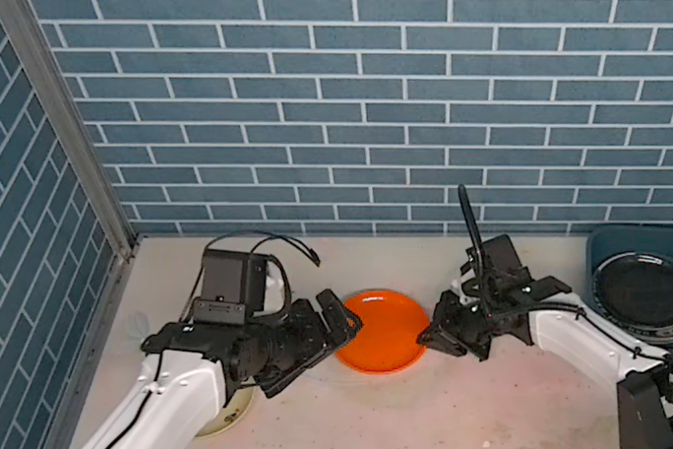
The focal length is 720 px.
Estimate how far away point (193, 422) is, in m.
0.588
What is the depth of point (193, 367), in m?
0.600
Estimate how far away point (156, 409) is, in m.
0.551
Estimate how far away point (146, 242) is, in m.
1.263
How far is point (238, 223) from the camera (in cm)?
126.6
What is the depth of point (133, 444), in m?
0.515
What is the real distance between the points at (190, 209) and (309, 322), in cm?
56.9
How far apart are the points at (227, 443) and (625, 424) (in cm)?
56.0
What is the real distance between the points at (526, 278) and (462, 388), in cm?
20.8
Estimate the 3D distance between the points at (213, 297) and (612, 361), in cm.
40.3
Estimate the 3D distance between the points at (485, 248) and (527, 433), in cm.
26.9
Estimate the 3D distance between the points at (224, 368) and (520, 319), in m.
0.379
